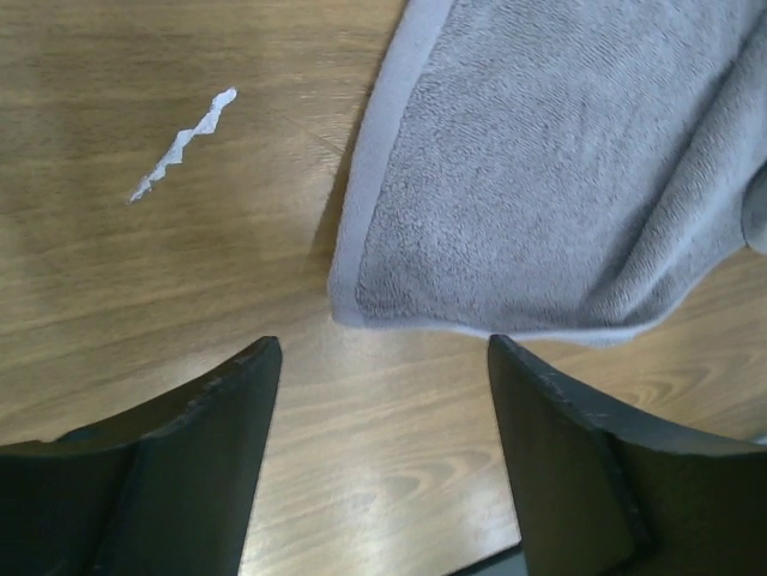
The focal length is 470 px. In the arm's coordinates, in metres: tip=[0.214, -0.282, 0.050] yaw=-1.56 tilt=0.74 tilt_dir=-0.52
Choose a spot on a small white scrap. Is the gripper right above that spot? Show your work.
Small white scrap: pixel (187, 141)
Going straight down, the gripper lands at: (342, 312)
Gap right in the picture ≈ -0.048 m
Gap up in the picture ≈ 0.064 m
Picture right, in the arm's axes = (cos(yaw), sin(yaw)) = (cos(-1.56), sin(-1.56)) = (0.011, -1.000)
Picture up, in the arm's axes = (-sin(yaw), cos(yaw)) = (1.000, 0.011)
Move = gap right × picture right + gap up × picture up = -0.048 × (0.011, -1.000) + 0.064 × (1.000, 0.011) = (0.063, 0.049) m
New position = tip + move = (0.214, -0.282) + (0.063, 0.049) = (0.277, -0.233) m
Length of the move = √(0.063² + 0.049²) = 0.080 m
Lined up (within 0.02 m)? 0.080 ≥ 0.02, so no
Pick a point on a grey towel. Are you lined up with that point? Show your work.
Grey towel: pixel (539, 180)
Going straight down, the gripper lands at: (342, 312)
Gap right in the picture ≈ 0.094 m
Gap up in the picture ≈ 0.047 m
Picture right, in the arm's axes = (cos(yaw), sin(yaw)) = (cos(-1.56), sin(-1.56)) = (0.011, -1.000)
Picture up, in the arm's axes = (-sin(yaw), cos(yaw)) = (1.000, 0.011)
Move = gap right × picture right + gap up × picture up = 0.094 × (0.011, -1.000) + 0.047 × (1.000, 0.011) = (0.048, -0.093) m
New position = tip + move = (0.214, -0.282) + (0.048, -0.093) = (0.262, -0.375) m
Length of the move = √(0.048² + (-0.093)²) = 0.105 m
Lined up (within 0.02 m)? 0.105 ≥ 0.02, so no
